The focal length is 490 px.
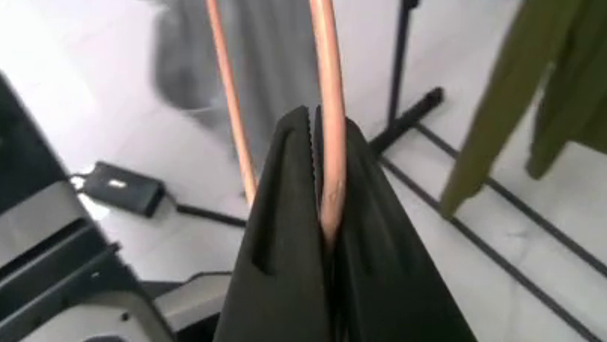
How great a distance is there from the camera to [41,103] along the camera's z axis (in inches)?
55.38

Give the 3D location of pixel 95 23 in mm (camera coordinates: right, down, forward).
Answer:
(-704, -498, 1558)

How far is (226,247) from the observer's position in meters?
1.185

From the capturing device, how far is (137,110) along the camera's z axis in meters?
1.387

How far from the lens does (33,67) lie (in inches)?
58.05

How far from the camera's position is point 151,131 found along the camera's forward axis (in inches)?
53.22

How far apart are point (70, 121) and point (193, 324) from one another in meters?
0.823

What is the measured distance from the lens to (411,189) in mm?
1233

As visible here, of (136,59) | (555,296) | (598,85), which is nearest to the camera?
(598,85)

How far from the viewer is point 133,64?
4.816 feet

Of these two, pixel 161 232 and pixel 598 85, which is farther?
pixel 161 232

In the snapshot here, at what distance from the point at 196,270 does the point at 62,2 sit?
1.114 m

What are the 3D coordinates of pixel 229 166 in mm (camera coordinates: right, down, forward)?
(-200, -14, 1289)

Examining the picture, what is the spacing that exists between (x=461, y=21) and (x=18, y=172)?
1357 mm

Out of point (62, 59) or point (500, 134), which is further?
point (62, 59)

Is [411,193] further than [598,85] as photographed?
Yes

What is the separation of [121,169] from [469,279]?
0.896 metres

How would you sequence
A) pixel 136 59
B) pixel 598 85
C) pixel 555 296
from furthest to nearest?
pixel 136 59 → pixel 555 296 → pixel 598 85

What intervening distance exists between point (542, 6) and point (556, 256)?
78.0 centimetres

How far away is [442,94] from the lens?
1.332m

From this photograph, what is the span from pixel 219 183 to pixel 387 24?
0.719 metres

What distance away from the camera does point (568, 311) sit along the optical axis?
3.524ft

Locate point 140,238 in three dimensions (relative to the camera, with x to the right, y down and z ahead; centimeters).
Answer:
(-41.0, 16.9, 120.4)
